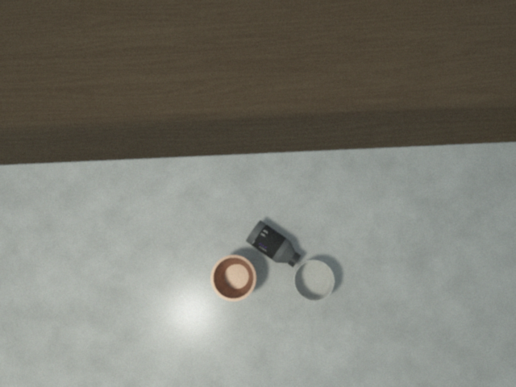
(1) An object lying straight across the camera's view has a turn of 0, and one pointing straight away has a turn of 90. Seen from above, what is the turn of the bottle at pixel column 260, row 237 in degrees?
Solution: Approximately 35 deg
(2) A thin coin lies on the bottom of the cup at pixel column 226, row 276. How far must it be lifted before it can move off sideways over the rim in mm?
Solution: Approximately 65 mm
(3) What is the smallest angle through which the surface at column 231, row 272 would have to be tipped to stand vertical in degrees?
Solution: Approximately 90 deg
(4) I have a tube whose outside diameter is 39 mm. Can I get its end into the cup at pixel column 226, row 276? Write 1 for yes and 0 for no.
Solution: 1
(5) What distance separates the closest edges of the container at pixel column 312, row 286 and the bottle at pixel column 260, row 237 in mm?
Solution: Approximately 7 mm
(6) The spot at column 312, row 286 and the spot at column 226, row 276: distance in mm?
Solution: Approximately 179 mm
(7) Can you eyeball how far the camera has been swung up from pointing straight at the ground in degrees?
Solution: Approximately 9 deg
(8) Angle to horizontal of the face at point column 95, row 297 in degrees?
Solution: Approximately 0 deg
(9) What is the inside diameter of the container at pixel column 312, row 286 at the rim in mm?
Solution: Approximately 77 mm
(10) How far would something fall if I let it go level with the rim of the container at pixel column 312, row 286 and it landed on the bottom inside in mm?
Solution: Approximately 45 mm
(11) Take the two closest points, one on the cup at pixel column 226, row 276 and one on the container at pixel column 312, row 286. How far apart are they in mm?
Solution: Approximately 74 mm
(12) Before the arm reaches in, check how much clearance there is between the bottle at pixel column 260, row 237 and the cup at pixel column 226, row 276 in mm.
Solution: Approximately 30 mm
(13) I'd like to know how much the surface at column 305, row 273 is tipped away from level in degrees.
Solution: Approximately 0 deg
